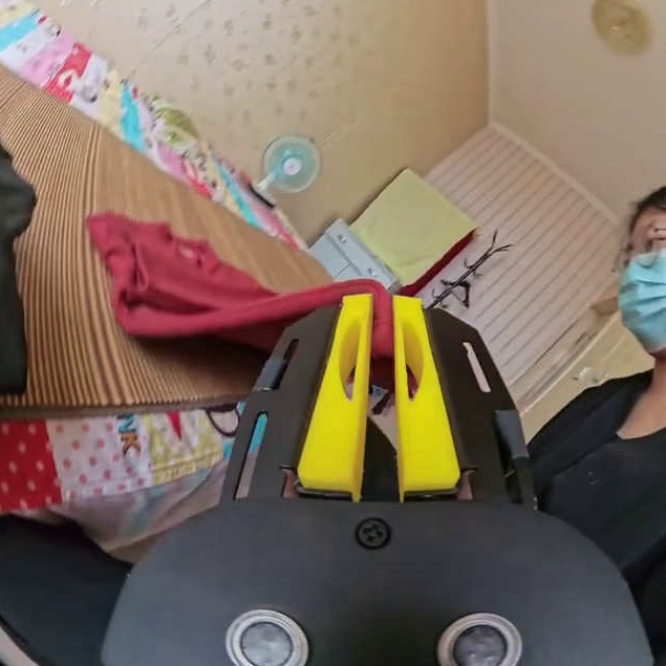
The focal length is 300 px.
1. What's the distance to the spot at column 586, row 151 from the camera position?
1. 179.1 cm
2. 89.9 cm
1.
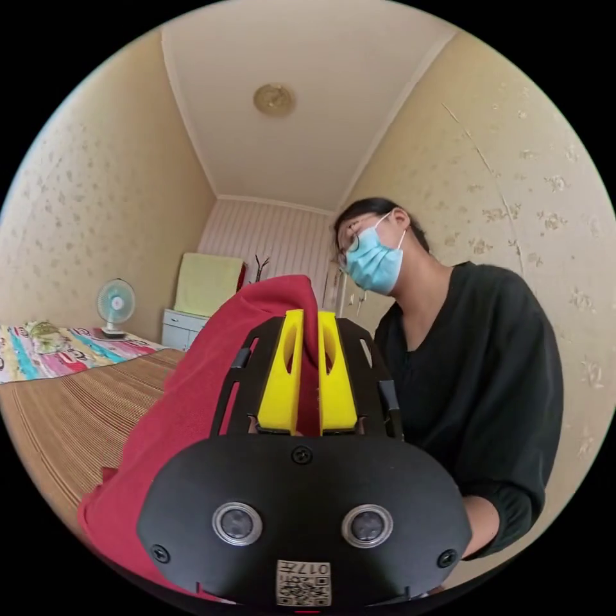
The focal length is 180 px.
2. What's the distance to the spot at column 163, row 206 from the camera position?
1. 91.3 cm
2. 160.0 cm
2.
